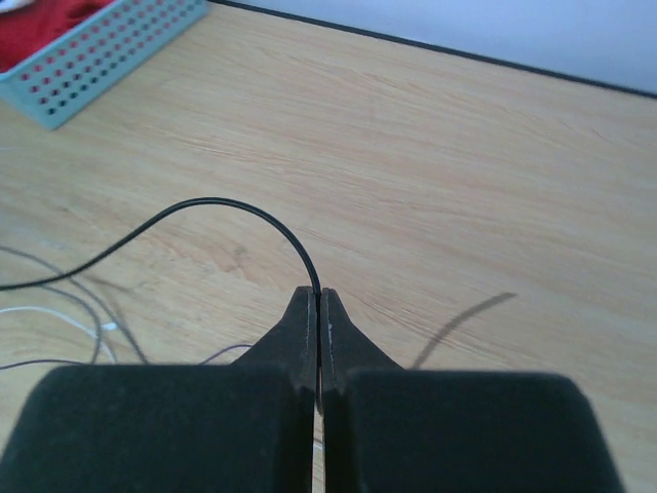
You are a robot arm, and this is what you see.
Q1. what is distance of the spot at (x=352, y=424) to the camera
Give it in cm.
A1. 3.0

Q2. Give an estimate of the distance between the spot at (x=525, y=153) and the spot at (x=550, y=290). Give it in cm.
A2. 16.2

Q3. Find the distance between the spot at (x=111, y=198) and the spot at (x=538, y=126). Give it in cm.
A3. 47.8

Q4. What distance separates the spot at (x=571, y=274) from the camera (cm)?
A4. 37.9

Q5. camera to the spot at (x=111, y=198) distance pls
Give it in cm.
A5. 41.3

